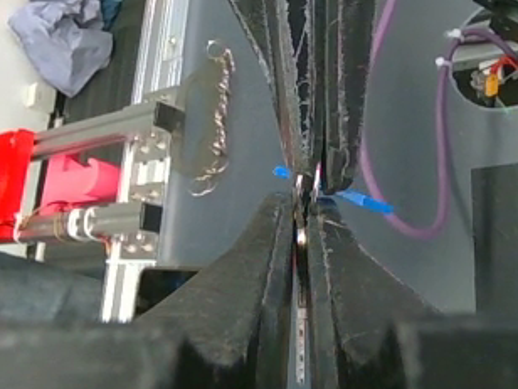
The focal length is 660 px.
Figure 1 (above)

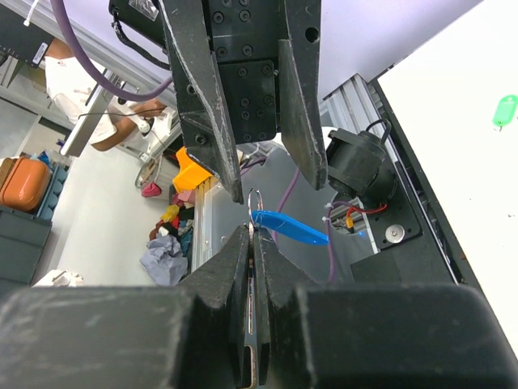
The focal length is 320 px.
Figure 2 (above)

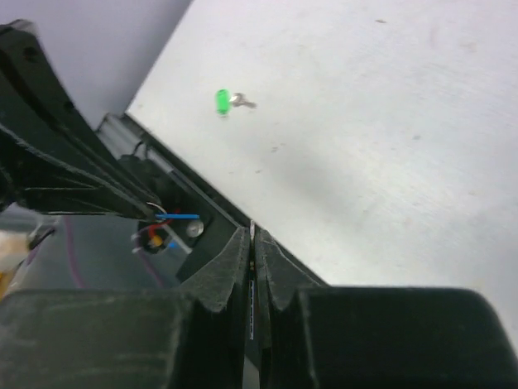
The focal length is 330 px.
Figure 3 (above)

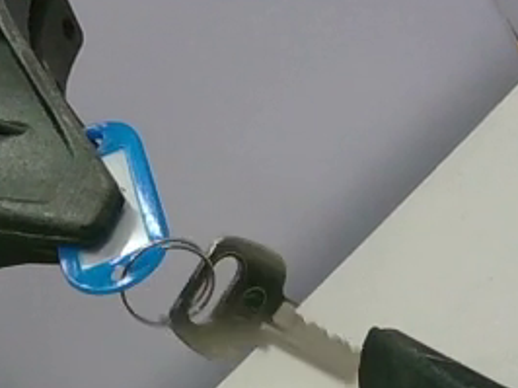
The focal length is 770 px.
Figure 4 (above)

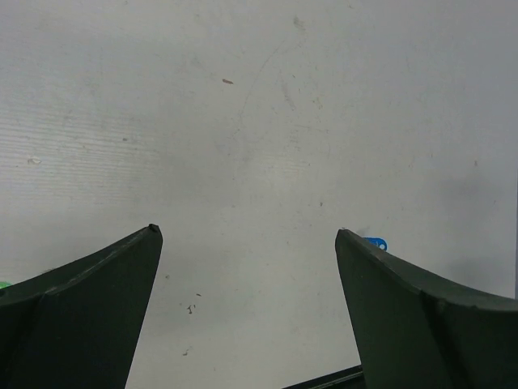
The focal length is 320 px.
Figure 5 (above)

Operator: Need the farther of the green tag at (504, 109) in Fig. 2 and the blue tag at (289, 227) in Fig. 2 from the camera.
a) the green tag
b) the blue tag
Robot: a) the green tag
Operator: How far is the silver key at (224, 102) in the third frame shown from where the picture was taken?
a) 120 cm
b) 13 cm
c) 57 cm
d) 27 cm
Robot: c) 57 cm
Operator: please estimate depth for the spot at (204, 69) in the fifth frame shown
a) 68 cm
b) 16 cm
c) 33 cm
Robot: c) 33 cm
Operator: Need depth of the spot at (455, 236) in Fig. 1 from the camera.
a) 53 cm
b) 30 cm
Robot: a) 53 cm
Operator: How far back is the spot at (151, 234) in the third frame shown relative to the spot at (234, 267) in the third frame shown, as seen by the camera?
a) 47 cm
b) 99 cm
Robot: a) 47 cm
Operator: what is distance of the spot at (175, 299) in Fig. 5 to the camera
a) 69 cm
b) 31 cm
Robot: b) 31 cm
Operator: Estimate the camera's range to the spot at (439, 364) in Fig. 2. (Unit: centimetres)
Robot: 3 cm
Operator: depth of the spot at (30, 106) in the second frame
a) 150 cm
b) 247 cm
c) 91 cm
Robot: b) 247 cm
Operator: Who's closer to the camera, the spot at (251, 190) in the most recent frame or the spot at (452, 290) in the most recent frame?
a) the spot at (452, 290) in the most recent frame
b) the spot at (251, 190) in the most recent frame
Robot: a) the spot at (452, 290) in the most recent frame
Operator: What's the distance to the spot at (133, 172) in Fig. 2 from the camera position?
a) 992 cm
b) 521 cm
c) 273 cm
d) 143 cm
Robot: c) 273 cm
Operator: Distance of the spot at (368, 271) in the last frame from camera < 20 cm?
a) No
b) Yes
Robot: b) Yes
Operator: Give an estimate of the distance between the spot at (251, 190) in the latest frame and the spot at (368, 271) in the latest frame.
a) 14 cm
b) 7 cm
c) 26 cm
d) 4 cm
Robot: c) 26 cm
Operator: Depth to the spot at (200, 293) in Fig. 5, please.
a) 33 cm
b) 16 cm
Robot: a) 33 cm
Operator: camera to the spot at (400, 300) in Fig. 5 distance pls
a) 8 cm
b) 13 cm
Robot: a) 8 cm
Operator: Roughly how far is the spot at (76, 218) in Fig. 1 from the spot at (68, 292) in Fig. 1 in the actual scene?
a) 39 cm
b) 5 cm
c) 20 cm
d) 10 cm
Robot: a) 39 cm
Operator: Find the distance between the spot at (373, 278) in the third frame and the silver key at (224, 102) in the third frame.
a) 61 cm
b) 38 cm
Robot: b) 38 cm
